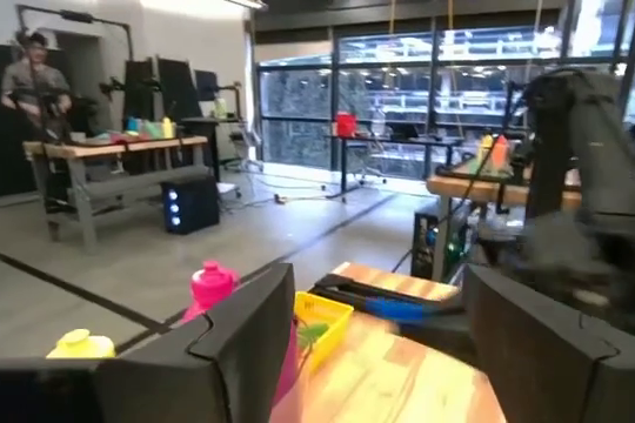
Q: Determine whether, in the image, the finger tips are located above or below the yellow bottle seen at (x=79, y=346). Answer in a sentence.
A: The finger tips appear above the yellow bottle seen at (x=79, y=346) in the image.
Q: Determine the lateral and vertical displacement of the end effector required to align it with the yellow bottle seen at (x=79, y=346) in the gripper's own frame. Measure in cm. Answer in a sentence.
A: Move 22.6 cm to the left and 14.6 cm down.
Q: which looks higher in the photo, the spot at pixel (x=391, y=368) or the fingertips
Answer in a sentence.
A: The fingertips are higher in the photo.
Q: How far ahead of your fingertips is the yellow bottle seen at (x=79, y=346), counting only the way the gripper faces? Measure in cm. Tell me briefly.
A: 15.0 cm in the pointing direction.
